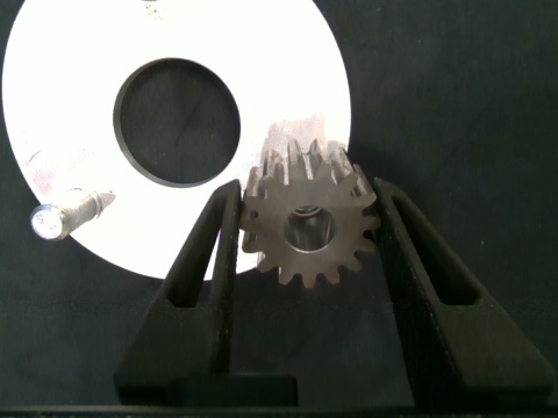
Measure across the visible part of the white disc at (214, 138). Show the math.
True size ≈ 13.6 cm
Edge pixels: (9, 138), (348, 138)
Size in the image = 348 - 9 = 339 px
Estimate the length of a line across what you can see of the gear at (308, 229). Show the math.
True size ≈ 3.9 cm
Edge pixels: (301, 277), (320, 153)
Size in the image = √((320 - 301)² + (277 - 153)²) = 125 px
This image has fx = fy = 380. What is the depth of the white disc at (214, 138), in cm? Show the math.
Distance = focal length · true size / size in the image = 380 · 13.6 / 339 = 15.2 cm
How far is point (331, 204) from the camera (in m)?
0.105
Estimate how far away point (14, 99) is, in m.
0.147
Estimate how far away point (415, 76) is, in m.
0.149
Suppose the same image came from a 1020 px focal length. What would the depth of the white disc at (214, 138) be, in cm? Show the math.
Distance = focal length · true size / size in the image = 1020 · 13.6 / 339 = 40.9 cm
